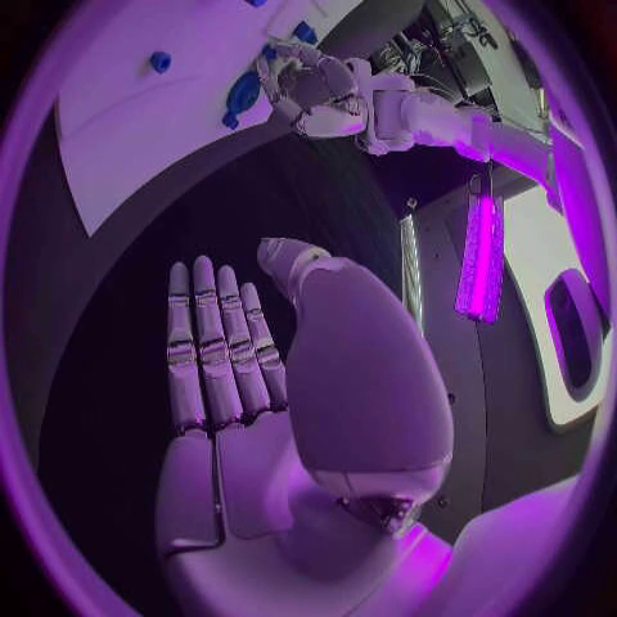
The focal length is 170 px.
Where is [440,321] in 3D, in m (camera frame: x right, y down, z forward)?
(1.531, 0.125, 1.599)

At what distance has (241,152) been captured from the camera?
352 mm

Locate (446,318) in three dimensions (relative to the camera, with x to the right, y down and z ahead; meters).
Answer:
(1.584, 0.089, 1.547)

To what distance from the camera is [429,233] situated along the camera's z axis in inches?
83.78

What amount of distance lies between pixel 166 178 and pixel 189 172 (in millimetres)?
60

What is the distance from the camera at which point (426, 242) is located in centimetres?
213.5

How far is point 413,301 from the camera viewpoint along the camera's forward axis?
2.01m

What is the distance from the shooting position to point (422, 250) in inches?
84.96

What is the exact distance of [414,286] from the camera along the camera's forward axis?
207.7 centimetres

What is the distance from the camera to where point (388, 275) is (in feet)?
5.86

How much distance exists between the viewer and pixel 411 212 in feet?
8.53

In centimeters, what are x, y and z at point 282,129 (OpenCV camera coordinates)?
(-7.4, -46.9, 44.8)

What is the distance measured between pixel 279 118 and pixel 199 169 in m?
0.28

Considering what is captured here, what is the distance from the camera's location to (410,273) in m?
2.21

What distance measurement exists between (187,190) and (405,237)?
3078 millimetres
